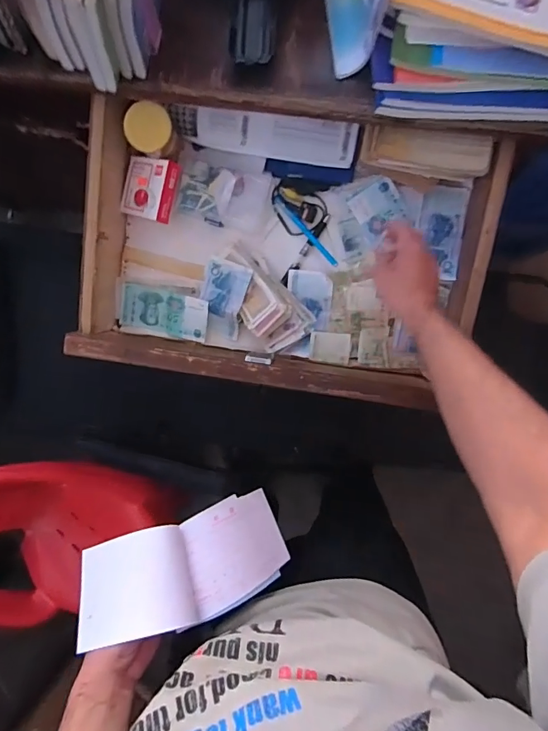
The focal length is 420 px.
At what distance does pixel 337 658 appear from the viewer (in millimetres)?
344

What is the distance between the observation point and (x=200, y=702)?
31.1cm

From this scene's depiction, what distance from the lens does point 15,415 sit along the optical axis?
121.4cm

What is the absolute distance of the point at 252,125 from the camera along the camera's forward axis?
2.017ft

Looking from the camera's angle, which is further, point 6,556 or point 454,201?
point 6,556

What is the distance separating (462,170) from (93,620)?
2.280 feet

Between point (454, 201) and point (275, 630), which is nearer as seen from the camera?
point (275, 630)

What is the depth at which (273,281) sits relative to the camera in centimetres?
66.8

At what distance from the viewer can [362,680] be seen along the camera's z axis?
0.32m

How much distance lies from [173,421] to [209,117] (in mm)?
999

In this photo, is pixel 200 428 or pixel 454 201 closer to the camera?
pixel 454 201

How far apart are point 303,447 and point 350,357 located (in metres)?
0.78

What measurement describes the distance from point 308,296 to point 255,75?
304 millimetres

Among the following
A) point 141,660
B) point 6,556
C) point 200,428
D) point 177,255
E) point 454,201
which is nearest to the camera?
point 141,660

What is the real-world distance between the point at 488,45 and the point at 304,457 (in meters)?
1.17

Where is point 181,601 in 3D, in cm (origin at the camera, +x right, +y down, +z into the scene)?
(-9.8, 25.0, 44.8)

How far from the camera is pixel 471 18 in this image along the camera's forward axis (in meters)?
0.42

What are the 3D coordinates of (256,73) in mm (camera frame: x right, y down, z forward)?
(-21, -347, 505)

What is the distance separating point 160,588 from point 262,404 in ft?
3.33

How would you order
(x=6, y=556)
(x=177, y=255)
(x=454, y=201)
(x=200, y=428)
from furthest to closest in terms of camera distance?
(x=200, y=428)
(x=6, y=556)
(x=177, y=255)
(x=454, y=201)

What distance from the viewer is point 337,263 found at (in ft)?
2.15

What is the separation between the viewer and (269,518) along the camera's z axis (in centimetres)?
54.8

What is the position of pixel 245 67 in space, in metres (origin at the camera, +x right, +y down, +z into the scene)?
(-0.034, -0.354, 0.504)
